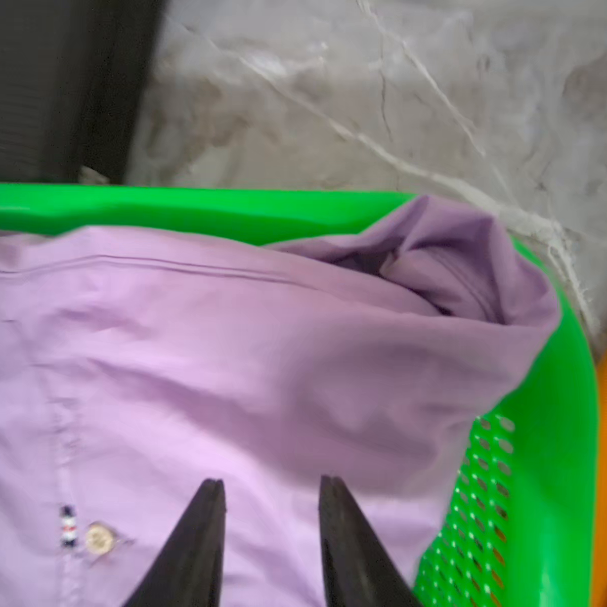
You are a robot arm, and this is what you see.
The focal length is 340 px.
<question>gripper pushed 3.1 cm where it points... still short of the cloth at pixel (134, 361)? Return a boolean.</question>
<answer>True</answer>
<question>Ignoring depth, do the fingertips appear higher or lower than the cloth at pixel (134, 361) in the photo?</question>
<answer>Lower</answer>
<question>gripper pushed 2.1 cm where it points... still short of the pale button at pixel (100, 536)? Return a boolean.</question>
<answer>True</answer>
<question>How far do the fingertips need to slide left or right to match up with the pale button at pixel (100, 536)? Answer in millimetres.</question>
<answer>82 mm left</answer>
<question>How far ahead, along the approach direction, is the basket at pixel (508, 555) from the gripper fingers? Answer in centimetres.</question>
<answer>0.6 cm</answer>
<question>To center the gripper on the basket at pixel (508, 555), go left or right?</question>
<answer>Right</answer>
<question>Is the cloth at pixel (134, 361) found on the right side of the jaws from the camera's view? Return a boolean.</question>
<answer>False</answer>
